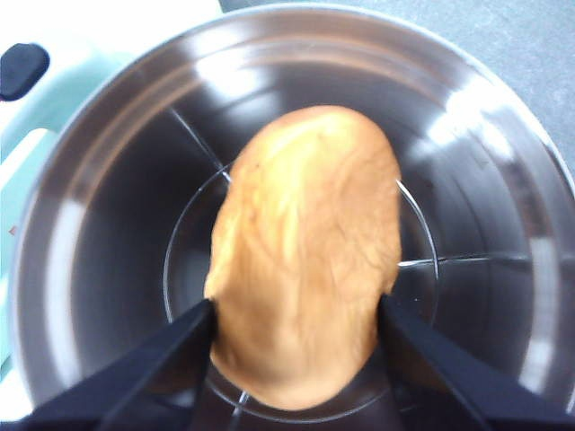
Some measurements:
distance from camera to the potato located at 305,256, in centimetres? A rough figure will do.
10
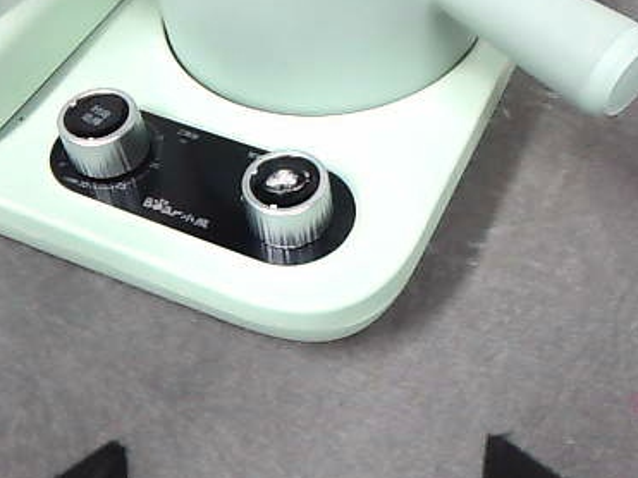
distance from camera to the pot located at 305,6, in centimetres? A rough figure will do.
29
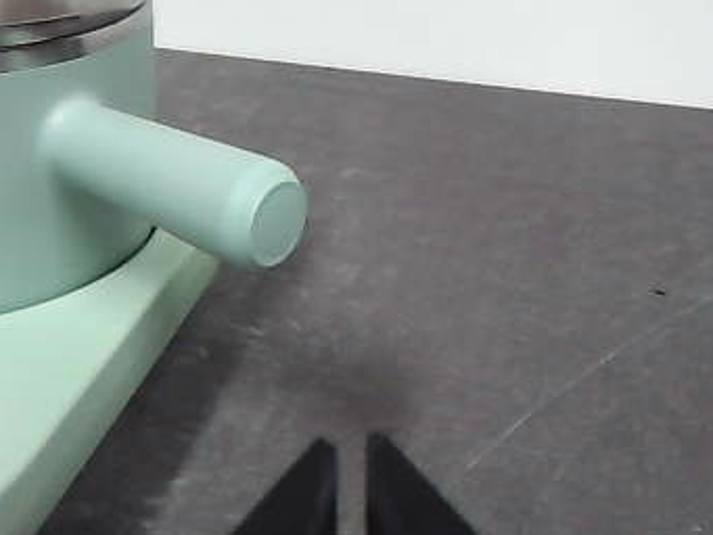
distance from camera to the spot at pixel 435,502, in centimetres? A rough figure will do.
10
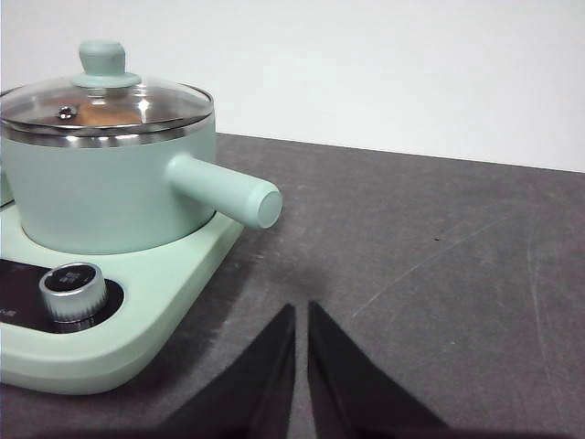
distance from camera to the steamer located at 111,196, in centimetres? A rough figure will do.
28
